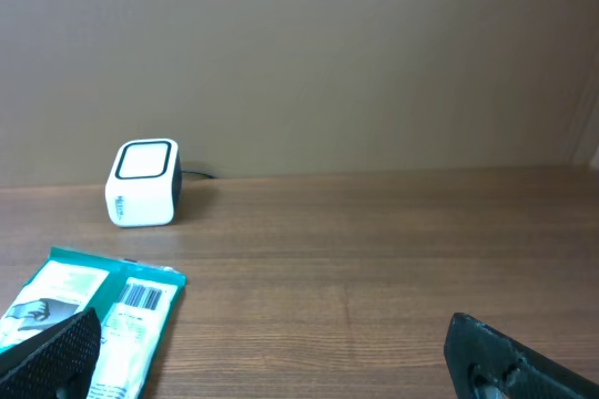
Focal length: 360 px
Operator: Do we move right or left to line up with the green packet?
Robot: Left
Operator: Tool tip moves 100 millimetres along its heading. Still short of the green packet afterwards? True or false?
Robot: True
